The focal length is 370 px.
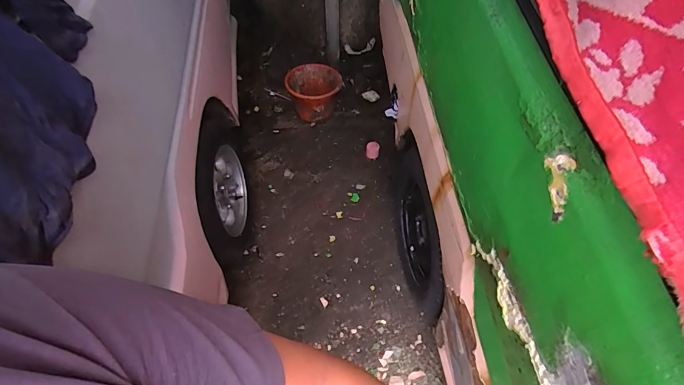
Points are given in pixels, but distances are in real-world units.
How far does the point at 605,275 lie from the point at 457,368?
0.576 m

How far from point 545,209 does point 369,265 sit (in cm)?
101.3

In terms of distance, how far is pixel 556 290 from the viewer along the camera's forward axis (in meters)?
0.447

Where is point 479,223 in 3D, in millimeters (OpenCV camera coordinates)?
(242, 55, 643)

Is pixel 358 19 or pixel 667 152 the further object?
pixel 358 19

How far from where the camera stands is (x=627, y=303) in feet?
1.170

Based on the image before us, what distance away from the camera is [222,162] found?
4.139ft

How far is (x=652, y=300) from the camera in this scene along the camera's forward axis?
340 mm

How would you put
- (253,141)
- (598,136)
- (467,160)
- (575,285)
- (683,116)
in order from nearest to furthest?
(683,116) → (598,136) → (575,285) → (467,160) → (253,141)

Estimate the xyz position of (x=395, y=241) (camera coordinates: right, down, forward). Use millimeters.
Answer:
(213, 194, 1450)

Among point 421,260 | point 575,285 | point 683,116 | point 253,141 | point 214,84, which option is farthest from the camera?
point 253,141

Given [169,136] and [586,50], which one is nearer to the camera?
[586,50]

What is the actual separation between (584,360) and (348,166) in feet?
4.279

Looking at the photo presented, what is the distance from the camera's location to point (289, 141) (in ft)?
5.784

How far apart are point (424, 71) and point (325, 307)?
89.7 cm

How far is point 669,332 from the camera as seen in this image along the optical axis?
1.071 feet

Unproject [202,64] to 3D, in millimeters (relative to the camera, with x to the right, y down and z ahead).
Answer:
(-386, -356, 1014)

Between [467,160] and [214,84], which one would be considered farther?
[214,84]

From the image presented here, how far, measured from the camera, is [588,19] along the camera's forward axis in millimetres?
370

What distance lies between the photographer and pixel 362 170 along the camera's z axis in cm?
164.9

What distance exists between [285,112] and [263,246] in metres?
0.685

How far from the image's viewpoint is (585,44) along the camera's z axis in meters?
0.369

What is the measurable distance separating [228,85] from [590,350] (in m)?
1.216
